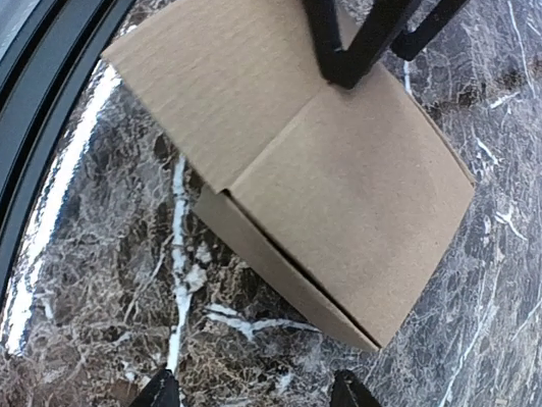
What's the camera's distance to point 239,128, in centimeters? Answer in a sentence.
The z-distance from the camera to point 239,128 is 11.7 cm.

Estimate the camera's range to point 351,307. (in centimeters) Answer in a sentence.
Along the camera's viewing axis, point 351,307 is 13.3 cm out.

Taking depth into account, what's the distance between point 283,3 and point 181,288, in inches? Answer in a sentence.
Measured in 3D, the distance from point 283,3 to point 181,288 is 5.7 in.

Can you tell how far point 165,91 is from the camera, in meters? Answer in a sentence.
The estimated depth of point 165,91 from the camera is 0.102 m.

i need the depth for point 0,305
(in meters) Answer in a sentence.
The distance between the lens and point 0,305 is 0.141 m.

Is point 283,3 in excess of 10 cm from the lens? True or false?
true

